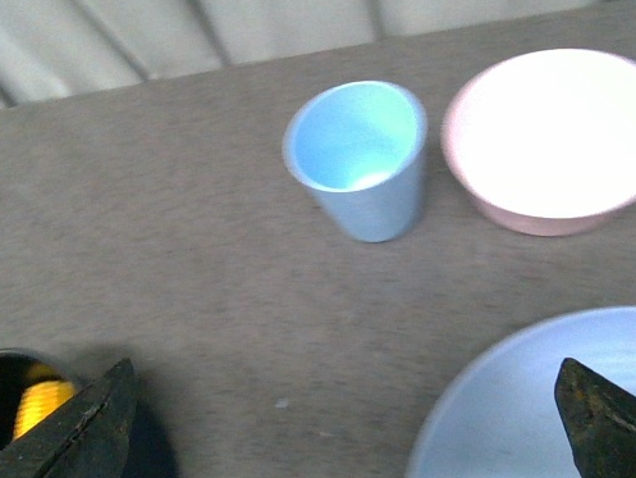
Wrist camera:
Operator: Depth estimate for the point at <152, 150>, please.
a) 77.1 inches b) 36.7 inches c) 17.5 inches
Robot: c
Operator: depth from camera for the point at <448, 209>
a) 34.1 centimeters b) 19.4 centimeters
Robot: a
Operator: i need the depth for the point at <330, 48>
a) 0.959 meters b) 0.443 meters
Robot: b
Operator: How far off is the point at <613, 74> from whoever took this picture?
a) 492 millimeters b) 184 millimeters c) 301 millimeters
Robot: c
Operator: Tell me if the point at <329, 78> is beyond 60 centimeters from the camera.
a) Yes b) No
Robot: b
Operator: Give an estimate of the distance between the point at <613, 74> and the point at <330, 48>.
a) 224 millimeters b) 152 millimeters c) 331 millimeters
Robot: a
